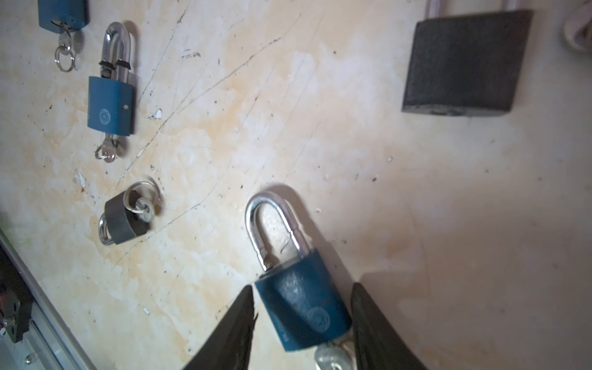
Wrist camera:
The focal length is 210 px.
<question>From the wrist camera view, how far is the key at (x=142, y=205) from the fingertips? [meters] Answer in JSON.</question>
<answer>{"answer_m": 0.124}</answer>
